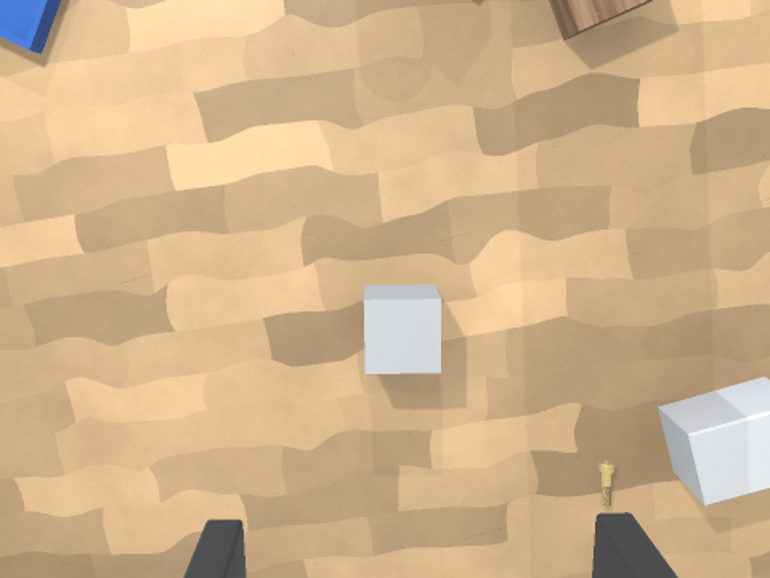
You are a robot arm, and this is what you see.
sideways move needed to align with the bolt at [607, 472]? right by 11.3cm
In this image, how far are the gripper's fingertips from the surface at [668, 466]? 25.9cm
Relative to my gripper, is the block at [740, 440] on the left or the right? right
